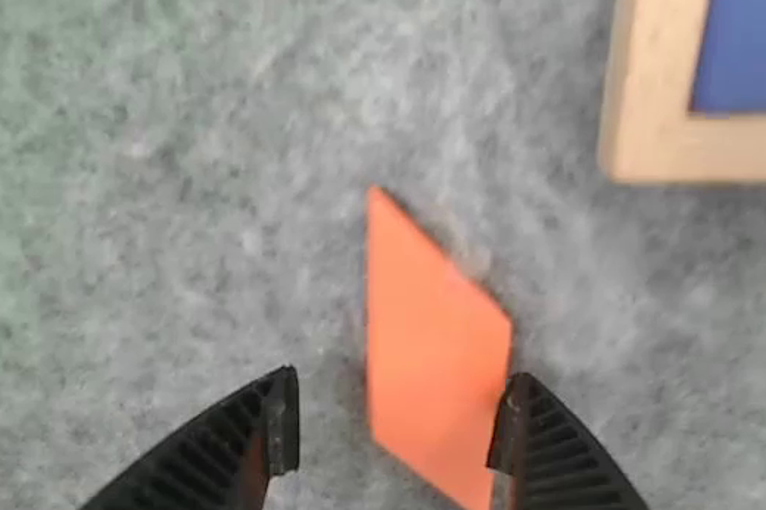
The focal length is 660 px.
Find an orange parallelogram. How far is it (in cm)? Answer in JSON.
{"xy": [435, 351], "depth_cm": 12.2}
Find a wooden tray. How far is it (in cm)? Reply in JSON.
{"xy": [653, 78], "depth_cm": 9.7}
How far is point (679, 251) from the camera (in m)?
0.117
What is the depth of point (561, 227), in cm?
11.6
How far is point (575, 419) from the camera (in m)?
0.109
